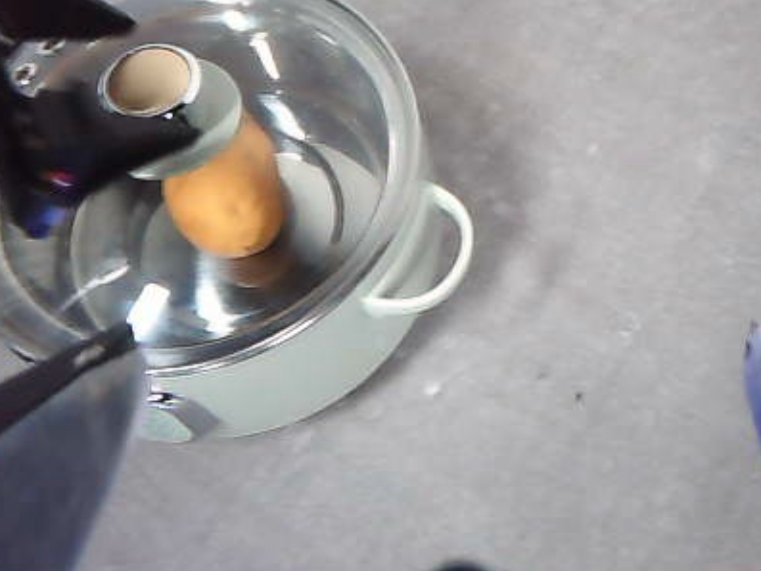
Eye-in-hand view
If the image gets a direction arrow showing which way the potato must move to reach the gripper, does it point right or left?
right
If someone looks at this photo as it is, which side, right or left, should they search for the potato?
left
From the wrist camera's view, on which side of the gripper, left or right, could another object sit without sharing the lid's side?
right
